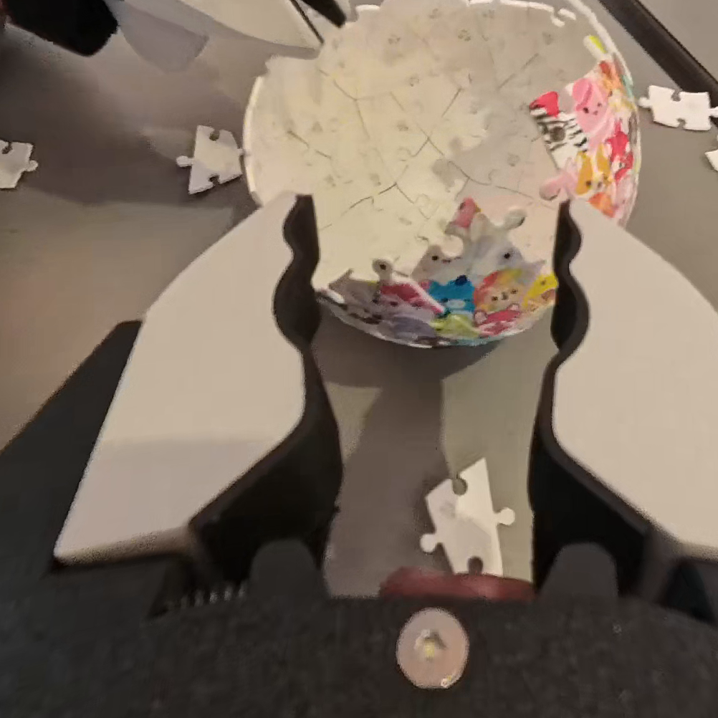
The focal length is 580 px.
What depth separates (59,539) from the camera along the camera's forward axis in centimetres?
7.0

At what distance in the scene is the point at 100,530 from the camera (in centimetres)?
7.1

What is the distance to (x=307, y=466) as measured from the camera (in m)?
0.07

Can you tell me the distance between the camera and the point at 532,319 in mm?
173

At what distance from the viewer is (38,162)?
290 mm

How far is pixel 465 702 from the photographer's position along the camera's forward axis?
5.2cm

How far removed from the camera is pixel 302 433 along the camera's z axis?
77 mm

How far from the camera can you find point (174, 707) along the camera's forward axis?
5.4 centimetres

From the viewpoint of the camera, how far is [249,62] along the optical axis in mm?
298
